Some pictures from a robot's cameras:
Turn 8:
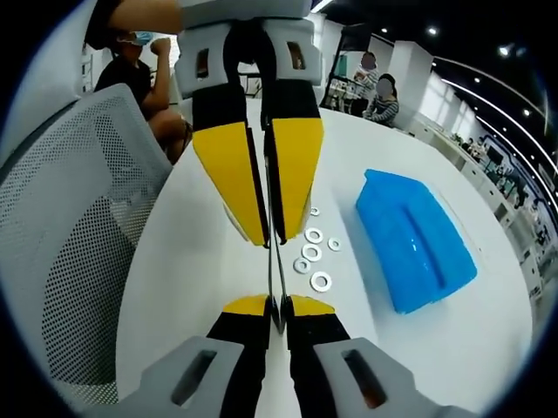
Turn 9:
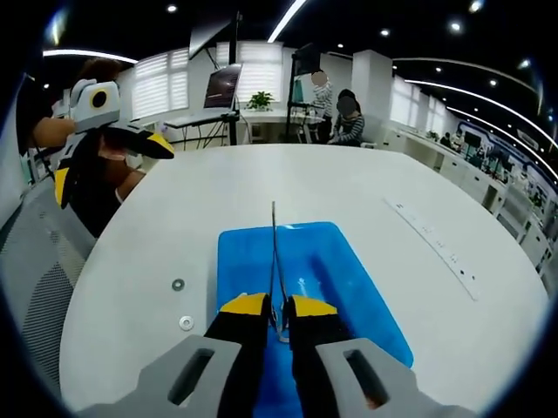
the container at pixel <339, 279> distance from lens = 7 in
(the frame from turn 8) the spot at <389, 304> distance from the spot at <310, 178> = 6 in
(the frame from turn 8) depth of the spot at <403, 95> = 105 in
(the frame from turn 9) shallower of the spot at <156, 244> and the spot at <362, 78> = the spot at <156, 244>
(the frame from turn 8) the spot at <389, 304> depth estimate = 5 in
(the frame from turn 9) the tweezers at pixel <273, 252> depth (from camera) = 8 in
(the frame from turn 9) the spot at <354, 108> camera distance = 66 in
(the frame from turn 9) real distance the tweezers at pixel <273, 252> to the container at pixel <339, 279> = 3 in
